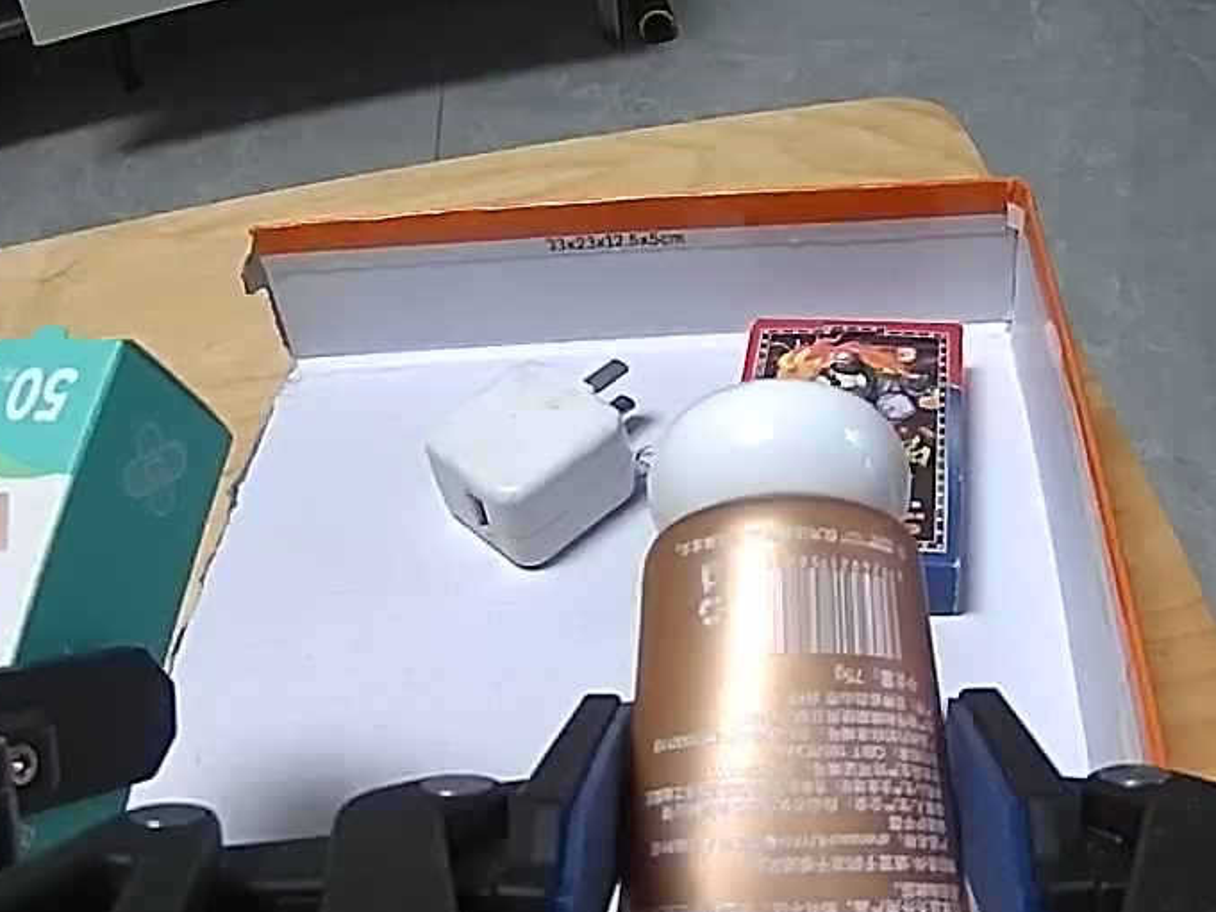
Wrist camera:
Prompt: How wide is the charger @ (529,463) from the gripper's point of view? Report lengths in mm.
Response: Best guess: 52 mm.

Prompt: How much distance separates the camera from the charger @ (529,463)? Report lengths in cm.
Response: About 32 cm from the camera.

